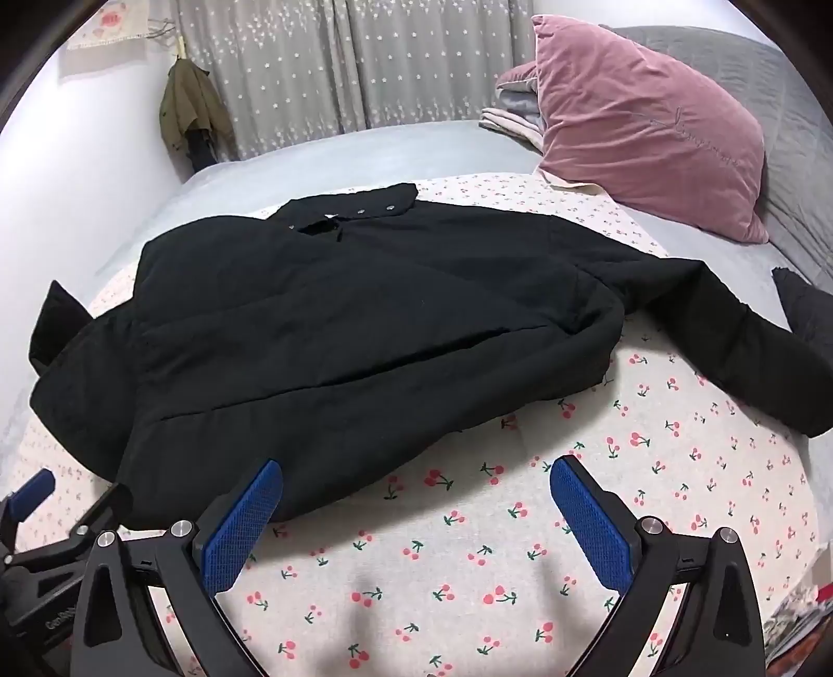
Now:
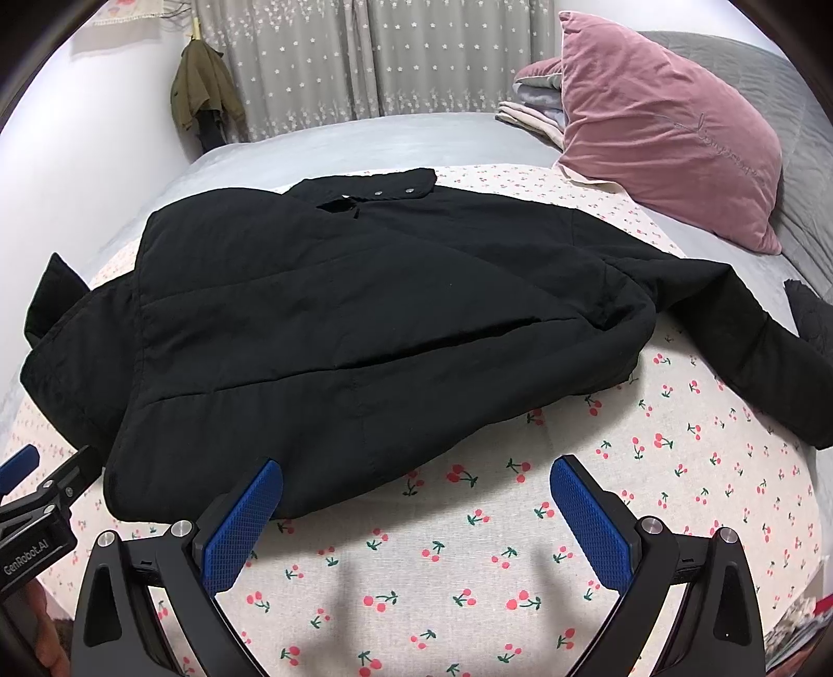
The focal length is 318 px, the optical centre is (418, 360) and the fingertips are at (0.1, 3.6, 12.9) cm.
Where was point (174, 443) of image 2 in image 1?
[177, 458]
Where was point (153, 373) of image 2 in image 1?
[155, 395]
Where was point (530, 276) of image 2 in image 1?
[502, 287]
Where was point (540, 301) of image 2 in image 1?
[509, 311]
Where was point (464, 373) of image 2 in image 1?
[437, 385]
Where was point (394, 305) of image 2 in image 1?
[372, 324]
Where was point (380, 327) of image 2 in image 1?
[359, 345]
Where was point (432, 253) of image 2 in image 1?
[409, 272]
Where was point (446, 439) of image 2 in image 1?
[420, 446]
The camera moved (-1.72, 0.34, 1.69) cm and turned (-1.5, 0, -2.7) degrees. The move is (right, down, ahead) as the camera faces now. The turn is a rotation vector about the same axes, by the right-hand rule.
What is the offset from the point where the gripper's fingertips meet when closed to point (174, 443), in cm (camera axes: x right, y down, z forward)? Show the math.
In image 1: (177, 458)
Lens distortion: too large to triangulate
Estimated depth ≈ 15.2 cm
Right of the camera ≈ -15.5 cm
Down from the camera ≈ 5.3 cm
From the fingertips = (right, down, depth) - fingertips = (-15.5, 5.3, 15.2) - (0.1, 3.6, 12.9) = (-15.6, 1.7, 2.3) cm
Is that point where the fingertips would close? no
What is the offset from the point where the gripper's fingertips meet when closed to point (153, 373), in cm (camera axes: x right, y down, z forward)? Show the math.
In image 1: (155, 395)
Lens distortion: too large to triangulate
Estimated depth ≈ 17.6 cm
Right of the camera ≈ -19.9 cm
Down from the camera ≈ 1.0 cm
From the fingertips = (right, down, depth) - fingertips = (-19.9, 1.0, 17.6) - (0.1, 3.6, 12.9) = (-20.0, -2.6, 4.7) cm
Is that point where the fingertips would close? no
